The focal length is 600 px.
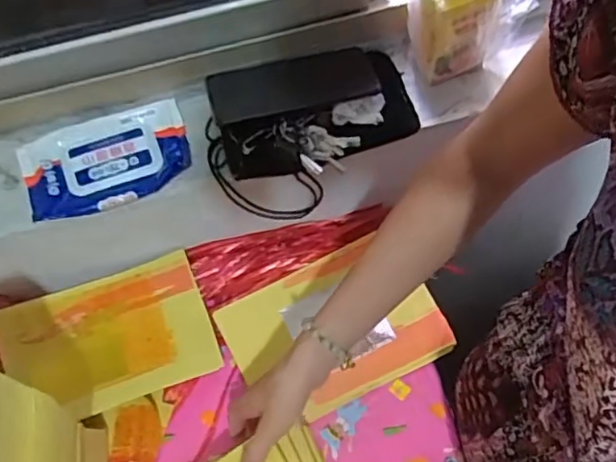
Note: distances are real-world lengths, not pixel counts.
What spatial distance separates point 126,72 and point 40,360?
0.33 metres

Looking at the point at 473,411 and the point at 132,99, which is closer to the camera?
the point at 473,411

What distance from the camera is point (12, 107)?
2.095 ft

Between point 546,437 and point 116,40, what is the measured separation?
517 millimetres

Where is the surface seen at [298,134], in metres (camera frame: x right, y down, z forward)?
(-0.007, -0.089, 0.615)

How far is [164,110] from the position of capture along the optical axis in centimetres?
67.7

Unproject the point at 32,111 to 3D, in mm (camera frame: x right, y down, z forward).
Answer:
(-274, -112, 649)

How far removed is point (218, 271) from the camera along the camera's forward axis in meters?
0.72

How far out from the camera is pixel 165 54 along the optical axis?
634 mm

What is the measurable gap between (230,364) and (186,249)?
0.15 metres

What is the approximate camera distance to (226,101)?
2.289 ft

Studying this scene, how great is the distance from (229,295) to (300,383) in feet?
0.74

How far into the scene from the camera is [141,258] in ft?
2.40

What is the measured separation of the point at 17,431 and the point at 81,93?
1.115 feet

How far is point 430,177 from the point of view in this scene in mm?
479

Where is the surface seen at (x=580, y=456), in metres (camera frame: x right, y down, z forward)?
(0.157, 0.130, 0.320)

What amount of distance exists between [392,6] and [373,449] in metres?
0.46

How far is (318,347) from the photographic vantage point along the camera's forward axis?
501 millimetres

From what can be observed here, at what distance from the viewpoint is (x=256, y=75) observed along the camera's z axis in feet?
2.21

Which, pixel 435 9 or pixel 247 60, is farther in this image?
pixel 247 60
